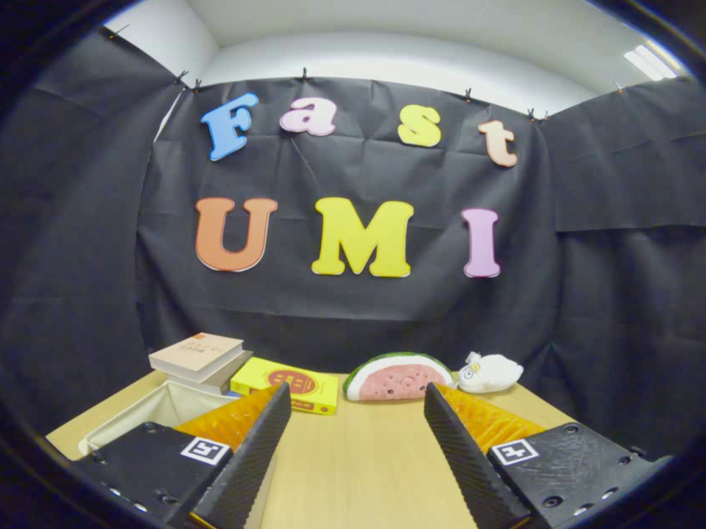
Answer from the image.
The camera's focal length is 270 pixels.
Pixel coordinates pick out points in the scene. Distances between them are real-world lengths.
What's the distance between pixel x=351, y=289 and pixel x=540, y=176? -> About 110.0 cm, straight-line.
does the camera sit more than 47 cm from pixel x=345, y=309
Write 1 for yes and 0 for no. -> 1
depth of pixel x=351, y=289 -> About 97.0 cm from the camera.
does pixel x=514, y=196 sit further than 60 cm away from the lens
Write 1 for yes and 0 for no. -> 1
Pixel x=540, y=176 is how far from the camera? -> About 102.5 cm from the camera.
Is pixel x=527, y=246 nearer than 57 cm to the camera or not? Write 1 for yes and 0 for no. -> 0
